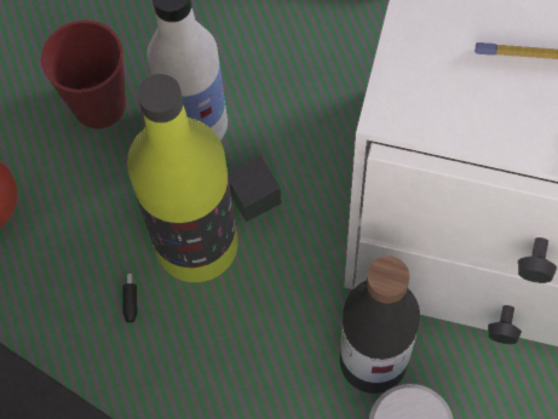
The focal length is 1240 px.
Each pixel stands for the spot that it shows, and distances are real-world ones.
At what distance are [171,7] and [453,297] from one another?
33.2 cm

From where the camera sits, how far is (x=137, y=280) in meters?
1.123

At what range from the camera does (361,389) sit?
3.528ft

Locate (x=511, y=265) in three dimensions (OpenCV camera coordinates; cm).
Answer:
(17.5, 4.3, 93.1)

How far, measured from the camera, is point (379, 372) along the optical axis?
1.010 metres

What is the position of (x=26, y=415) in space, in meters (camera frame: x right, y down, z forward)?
(-0.217, 0.177, 1.070)

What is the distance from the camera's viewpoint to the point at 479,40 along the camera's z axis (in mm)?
836

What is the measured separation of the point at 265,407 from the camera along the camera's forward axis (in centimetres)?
107.8

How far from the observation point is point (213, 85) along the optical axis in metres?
1.072

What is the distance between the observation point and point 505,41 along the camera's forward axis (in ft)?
2.741

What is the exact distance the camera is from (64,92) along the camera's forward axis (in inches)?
43.10

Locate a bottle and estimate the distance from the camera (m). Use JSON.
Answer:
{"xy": [379, 327], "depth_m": 0.928}
